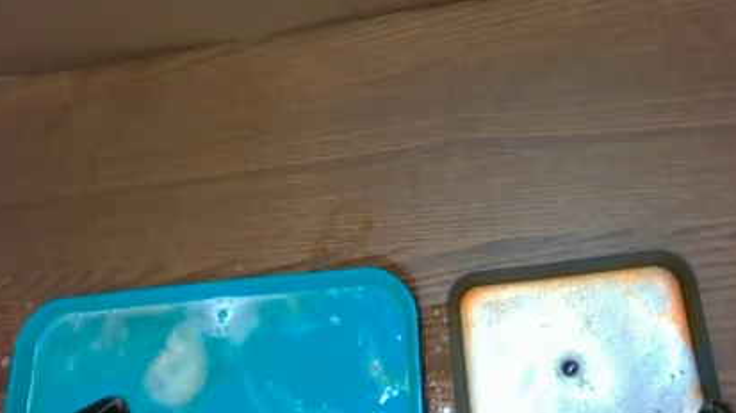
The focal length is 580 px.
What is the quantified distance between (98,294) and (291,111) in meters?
0.27

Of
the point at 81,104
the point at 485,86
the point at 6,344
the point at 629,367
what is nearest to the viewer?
the point at 629,367

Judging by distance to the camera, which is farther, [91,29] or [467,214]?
[91,29]

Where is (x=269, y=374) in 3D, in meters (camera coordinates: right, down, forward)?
(-0.087, 0.151, 0.523)

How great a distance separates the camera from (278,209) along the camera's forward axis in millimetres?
581

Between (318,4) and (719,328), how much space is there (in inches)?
18.89

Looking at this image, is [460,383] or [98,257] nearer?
[460,383]

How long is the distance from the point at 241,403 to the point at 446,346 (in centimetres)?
19.2

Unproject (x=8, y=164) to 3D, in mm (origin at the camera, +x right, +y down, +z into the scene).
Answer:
(-425, -49, 715)

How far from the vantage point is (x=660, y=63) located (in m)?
0.51

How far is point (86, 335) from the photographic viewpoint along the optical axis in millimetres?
595

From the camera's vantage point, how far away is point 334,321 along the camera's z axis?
521 millimetres

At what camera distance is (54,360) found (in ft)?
1.96

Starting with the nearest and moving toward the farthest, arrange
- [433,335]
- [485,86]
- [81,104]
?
[433,335] < [485,86] < [81,104]

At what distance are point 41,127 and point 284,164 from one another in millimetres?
332

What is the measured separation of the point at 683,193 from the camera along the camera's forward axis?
465 millimetres

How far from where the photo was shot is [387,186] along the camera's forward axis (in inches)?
21.73

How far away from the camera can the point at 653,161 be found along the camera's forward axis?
0.48 meters

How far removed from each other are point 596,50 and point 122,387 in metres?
0.55

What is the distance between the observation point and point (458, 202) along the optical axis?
1.721ft

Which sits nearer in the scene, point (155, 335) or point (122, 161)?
point (155, 335)

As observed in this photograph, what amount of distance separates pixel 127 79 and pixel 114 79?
1.8cm

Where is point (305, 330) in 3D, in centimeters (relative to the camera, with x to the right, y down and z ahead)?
(-5.5, 11.2, 52.6)
